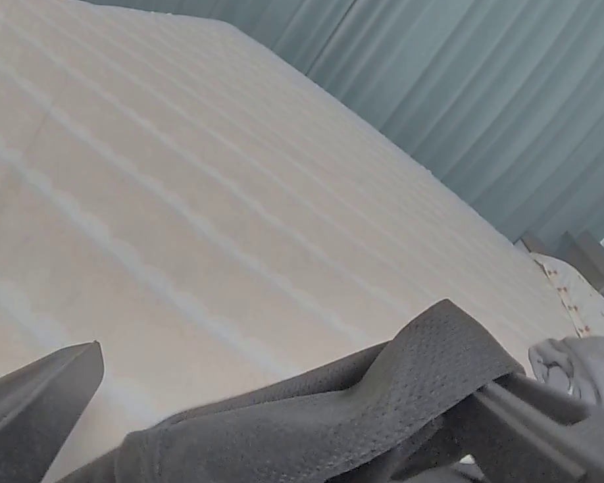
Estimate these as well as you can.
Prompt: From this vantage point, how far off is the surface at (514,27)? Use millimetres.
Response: That's 1092 mm.

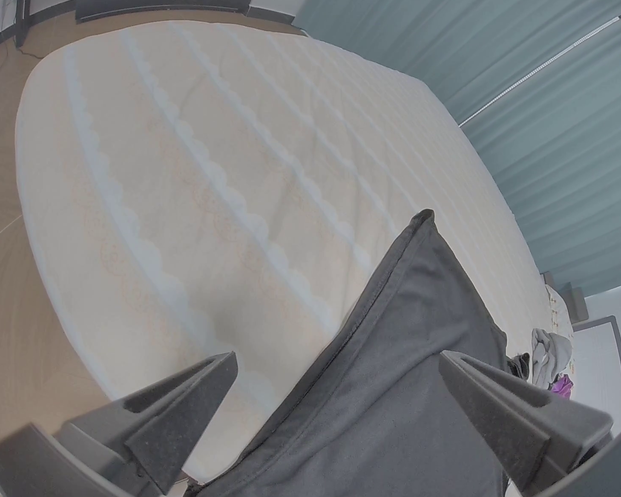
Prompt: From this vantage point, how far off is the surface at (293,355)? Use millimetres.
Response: That's 151 mm.

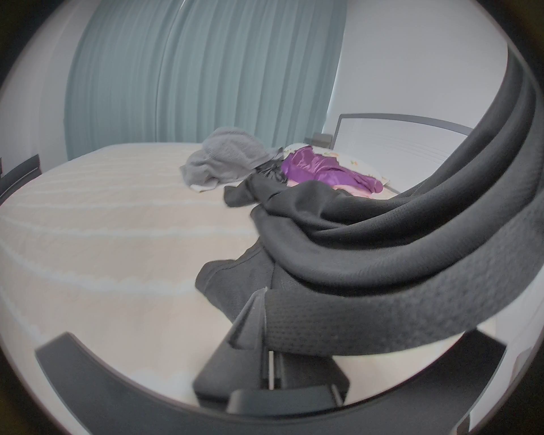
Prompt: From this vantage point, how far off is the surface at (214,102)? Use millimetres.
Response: That's 1071 mm.

